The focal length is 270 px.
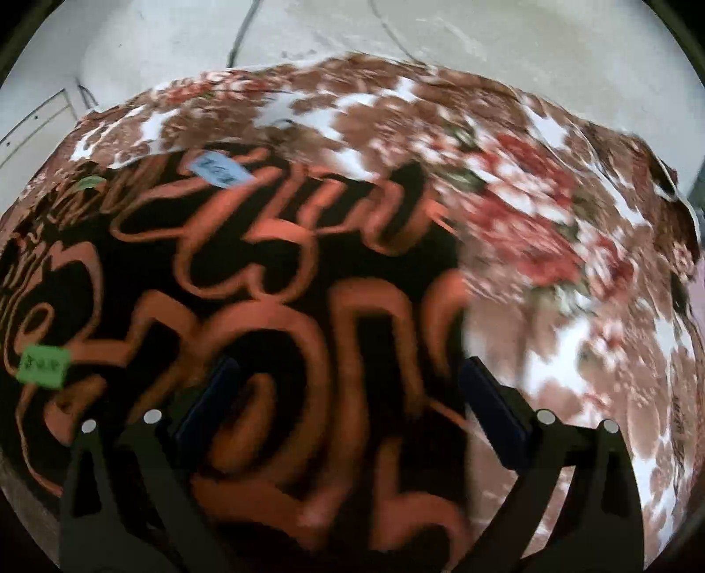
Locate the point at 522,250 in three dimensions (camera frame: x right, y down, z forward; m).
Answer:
(0.164, -0.033, 0.223)

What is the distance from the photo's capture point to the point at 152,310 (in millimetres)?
110

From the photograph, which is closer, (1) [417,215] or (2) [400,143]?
(1) [417,215]

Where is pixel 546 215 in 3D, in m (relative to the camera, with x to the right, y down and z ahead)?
(0.237, -0.085, 0.262)

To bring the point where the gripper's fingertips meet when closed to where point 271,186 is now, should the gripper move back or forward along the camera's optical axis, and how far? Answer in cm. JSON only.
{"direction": "forward", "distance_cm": 4.0}

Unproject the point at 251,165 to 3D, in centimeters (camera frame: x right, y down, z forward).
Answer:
(-7.3, -8.6, 17.3)

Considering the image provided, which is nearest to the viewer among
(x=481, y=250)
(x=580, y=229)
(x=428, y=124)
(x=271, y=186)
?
(x=271, y=186)

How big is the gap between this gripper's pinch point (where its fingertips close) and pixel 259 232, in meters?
0.089

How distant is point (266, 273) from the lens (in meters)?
0.135

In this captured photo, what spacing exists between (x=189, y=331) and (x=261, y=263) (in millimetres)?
52

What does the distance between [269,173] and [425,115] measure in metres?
0.286

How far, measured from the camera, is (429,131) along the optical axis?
0.320m

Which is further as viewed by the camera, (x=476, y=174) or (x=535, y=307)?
(x=476, y=174)

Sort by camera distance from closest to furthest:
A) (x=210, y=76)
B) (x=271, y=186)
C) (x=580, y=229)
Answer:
(x=271, y=186) < (x=580, y=229) < (x=210, y=76)

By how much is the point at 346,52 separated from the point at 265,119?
25.1 cm

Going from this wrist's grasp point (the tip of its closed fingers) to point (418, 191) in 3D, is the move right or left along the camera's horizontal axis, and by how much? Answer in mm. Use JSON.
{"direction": "right", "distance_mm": 45}

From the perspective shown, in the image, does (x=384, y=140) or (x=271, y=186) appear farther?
(x=384, y=140)

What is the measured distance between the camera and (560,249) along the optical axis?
0.746 feet

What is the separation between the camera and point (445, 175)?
0.934ft

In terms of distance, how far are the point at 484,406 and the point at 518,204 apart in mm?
275

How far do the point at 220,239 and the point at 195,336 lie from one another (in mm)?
57

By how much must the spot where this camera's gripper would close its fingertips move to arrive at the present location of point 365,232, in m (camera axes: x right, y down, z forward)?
(0.007, -0.067, 0.030)

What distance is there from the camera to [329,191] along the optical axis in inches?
7.31

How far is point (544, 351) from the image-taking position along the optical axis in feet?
0.527

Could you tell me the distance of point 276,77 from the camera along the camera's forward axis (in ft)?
1.321

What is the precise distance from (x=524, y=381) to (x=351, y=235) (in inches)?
5.91

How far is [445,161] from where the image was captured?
11.79 inches
